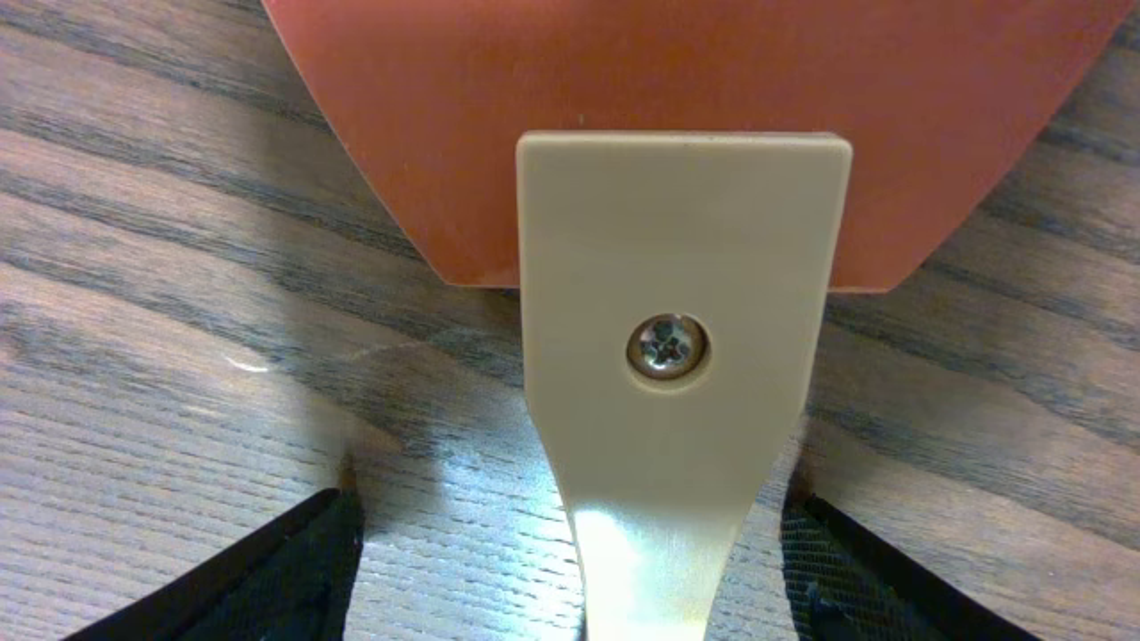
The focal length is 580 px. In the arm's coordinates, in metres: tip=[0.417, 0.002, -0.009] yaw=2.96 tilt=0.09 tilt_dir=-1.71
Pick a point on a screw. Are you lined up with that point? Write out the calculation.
Screw: at (667, 340)
Going straight down, the gripper lands at: (568, 527)
Error right in the image ≈ 0.011 m
Error up in the image ≈ 0.039 m
Image right, in the arm's axes = (cos(yaw), sin(yaw)) = (cos(2.96), sin(2.96)) = (-0.984, 0.181)
Image up, in the arm's axes = (-sin(yaw), cos(yaw)) = (-0.181, -0.984)
Move = error right * image right + error up * image up = 0.011 * (-0.984, 0.181) + 0.039 * (-0.181, -0.984) = (-0.018, -0.036) m
Goal = tip + move = (0.417, 0.002) + (-0.018, -0.036) = (0.399, -0.034) m
Length of the move = sqrt((-0.018)^2 + (-0.036)^2) = 0.040 m
Lined up (within 0.02 m)? 0.040 >= 0.02, so no
